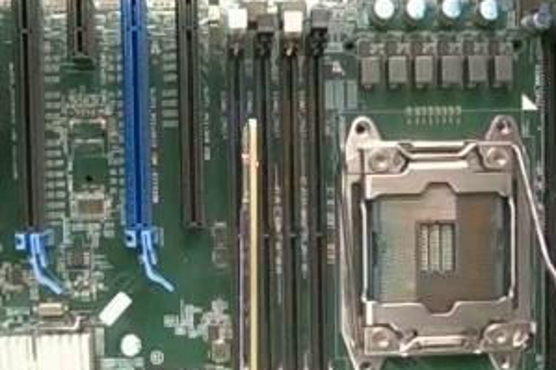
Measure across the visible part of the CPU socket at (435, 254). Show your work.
True size ~ 8.3 cm
Endpoints: (434, 143), (437, 355)
Apparent size = sqrt((437 - 434)**2 + (355 - 143)**2) = 212 px
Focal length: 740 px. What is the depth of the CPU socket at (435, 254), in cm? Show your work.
Distance = focal length * true size / apparent size = 740 * 8.3 / 212 = 29.0 cm
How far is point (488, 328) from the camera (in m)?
0.286
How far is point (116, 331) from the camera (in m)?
0.287
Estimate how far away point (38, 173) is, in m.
0.281
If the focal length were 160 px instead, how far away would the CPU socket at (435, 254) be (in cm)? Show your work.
Distance = focal length * true size / apparent size = 160 * 8.3 / 212 = 6.3 cm
